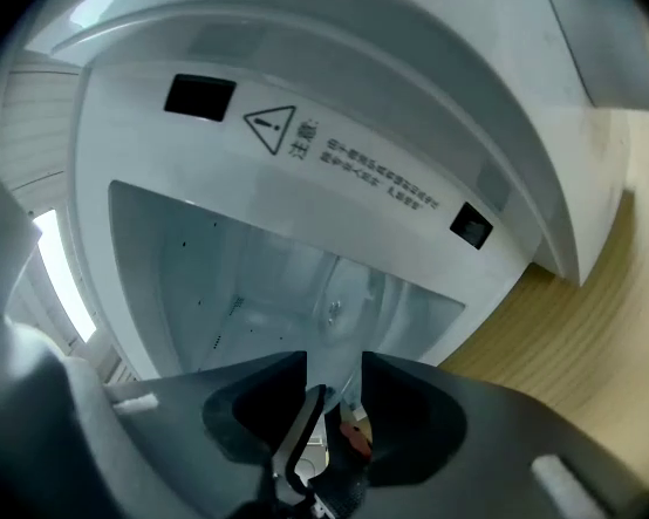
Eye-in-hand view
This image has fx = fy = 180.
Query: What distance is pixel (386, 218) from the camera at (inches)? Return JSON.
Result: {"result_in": 2.0}
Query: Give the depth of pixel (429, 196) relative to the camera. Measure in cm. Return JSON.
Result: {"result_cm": 4.7}
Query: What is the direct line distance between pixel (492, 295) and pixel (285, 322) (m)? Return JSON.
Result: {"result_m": 0.362}
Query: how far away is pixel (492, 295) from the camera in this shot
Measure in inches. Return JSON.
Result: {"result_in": 2.6}
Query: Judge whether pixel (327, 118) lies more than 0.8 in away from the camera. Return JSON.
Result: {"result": true}
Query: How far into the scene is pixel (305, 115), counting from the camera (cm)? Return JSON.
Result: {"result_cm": 3.7}
